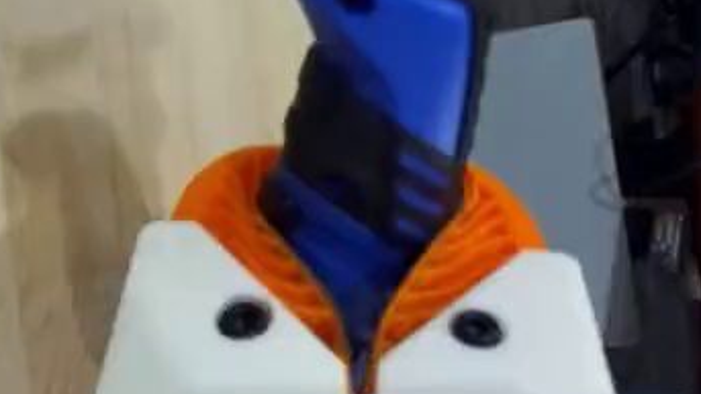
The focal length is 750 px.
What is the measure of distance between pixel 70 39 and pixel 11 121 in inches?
1.73

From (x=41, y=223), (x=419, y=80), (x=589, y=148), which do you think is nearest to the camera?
(x=419, y=80)

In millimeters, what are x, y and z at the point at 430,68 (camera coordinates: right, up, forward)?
(18, 28, 163)

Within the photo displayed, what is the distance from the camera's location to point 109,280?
0.33 meters

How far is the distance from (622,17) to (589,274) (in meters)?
1.72

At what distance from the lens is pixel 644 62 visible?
2.72 m

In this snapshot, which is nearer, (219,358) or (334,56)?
(219,358)

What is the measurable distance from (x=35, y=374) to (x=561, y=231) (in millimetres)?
1114

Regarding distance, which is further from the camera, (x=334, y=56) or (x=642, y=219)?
(x=642, y=219)

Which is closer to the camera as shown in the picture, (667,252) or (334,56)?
(334,56)

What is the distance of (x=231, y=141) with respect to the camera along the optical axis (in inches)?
14.73

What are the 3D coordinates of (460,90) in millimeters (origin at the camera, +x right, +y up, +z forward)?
(24, 24, 165)

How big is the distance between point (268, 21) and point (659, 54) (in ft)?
8.61

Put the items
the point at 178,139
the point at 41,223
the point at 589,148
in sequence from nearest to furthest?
the point at 41,223 < the point at 178,139 < the point at 589,148

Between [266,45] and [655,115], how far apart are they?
260.8 centimetres

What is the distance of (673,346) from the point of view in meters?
2.46

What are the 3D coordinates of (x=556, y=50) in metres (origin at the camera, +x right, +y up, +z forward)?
(0.372, 0.266, 1.333)

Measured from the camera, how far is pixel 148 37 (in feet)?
1.11

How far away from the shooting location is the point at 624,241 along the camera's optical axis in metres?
1.47

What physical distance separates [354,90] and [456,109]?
0.02 meters

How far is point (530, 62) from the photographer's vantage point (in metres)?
1.29

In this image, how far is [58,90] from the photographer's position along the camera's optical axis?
0.31 meters

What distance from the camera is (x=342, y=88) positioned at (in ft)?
0.55
